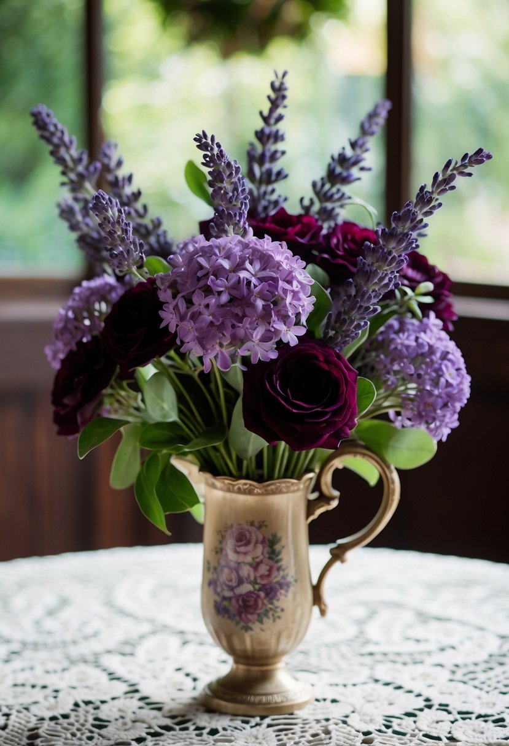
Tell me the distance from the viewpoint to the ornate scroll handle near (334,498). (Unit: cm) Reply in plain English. The camera is 106.9 cm from the ornate scroll handle near (334,498).
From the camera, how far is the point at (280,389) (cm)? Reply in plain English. Somewhere near 95.3 cm.
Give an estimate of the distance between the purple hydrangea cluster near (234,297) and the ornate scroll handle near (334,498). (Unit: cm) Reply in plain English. About 20.8 cm apart.
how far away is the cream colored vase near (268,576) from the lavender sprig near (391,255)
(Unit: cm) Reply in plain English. I get 24.3 cm.
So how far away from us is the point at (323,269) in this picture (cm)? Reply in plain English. The depth is 104.1 cm.
